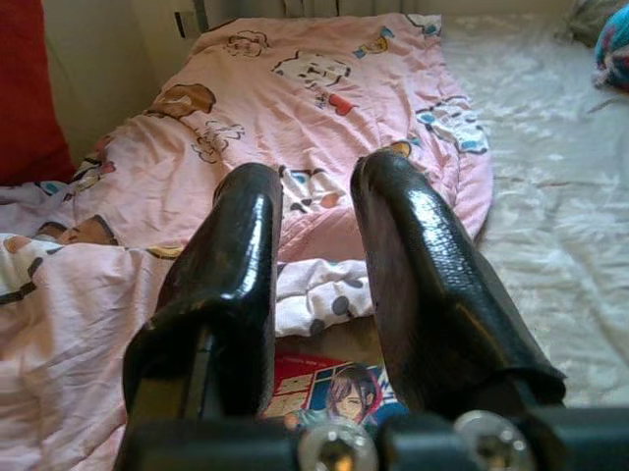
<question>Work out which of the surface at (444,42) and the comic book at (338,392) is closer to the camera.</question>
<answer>The comic book at (338,392).</answer>
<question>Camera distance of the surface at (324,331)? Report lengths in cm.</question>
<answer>It's about 43.7cm away.</answer>
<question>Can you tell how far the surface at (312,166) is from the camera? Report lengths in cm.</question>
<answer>The camera is 65.8cm from the surface at (312,166).</answer>
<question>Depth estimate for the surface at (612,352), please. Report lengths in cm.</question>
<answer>Its depth is about 41.8cm.</answer>
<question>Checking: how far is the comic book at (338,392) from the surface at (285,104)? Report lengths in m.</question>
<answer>About 0.623m, straight-line.</answer>
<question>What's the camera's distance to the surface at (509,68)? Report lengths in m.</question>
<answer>It's 0.943m away.</answer>
